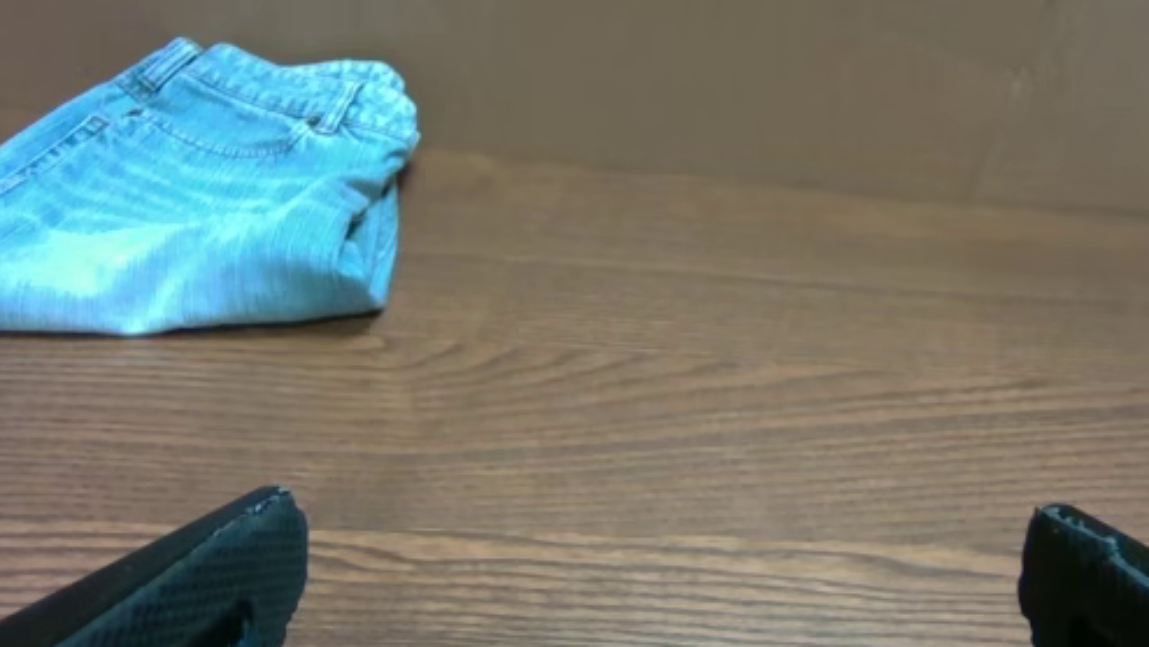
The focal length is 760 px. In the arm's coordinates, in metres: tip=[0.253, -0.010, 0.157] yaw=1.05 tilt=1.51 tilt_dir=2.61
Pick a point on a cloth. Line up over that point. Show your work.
Cloth: at (105, 243)
Going straight down, the gripper lands: below the picture
Error right in the picture ≈ -0.258 m
Error up in the picture ≈ 0.259 m
Picture right, in the arm's axes = (cos(yaw), sin(yaw)) = (cos(1.05), sin(1.05)) = (0.498, 0.867)
Picture up, in the arm's axes = (-sin(yaw), cos(yaw)) = (-0.867, 0.498)
Move = error right × picture right + error up × picture up = -0.258 × (0.498, 0.867) + 0.259 × (-0.867, 0.498) = (-0.353, -0.095) m
Goal = tip + move = (0.253, -0.010) + (-0.353, -0.095) = (-0.100, -0.105) m
Distance to move = √((-0.353)² + (-0.095)²) = 0.366 m
Lined up before the move (within 0.02 m)? 0.366 ≥ 0.02, so no
